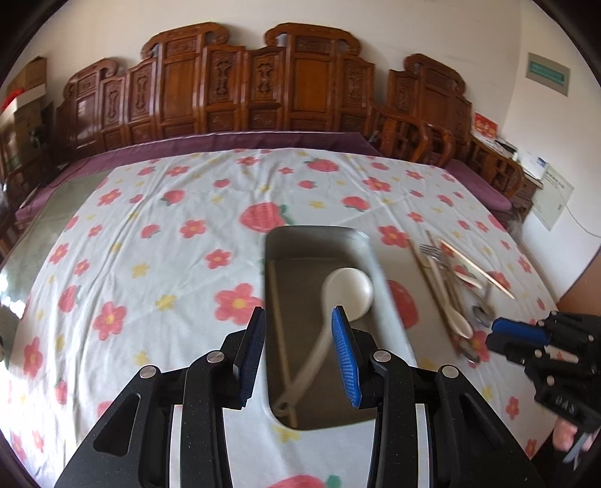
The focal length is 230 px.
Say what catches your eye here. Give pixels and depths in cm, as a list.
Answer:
- metal tray [319, 240]: 28.0 cm
- flowered tablecloth [150, 244]: 29.5 cm
- large white ladle [348, 291]: 24.1 cm

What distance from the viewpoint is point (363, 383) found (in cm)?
6.9

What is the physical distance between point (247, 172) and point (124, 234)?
28.1 cm

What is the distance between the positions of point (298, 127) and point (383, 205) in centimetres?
89.4

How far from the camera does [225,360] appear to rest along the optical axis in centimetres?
7.6

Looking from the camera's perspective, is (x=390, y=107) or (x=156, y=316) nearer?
(x=156, y=316)

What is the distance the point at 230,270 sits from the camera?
0.279m

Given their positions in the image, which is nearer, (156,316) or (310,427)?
(310,427)

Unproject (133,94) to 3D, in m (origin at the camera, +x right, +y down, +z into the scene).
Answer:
(-0.931, -0.902, 0.791)

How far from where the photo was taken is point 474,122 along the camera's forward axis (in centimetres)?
109.5

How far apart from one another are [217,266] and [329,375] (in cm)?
18.6

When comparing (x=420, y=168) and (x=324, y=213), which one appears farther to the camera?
(x=420, y=168)

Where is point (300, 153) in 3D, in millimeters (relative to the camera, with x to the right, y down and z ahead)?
(0, -266, 563)

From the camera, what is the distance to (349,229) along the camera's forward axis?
270 mm

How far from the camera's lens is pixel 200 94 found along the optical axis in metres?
0.896

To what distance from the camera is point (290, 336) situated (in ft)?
0.739

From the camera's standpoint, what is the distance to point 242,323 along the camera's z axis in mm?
231

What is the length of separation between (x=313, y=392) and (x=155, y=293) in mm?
212
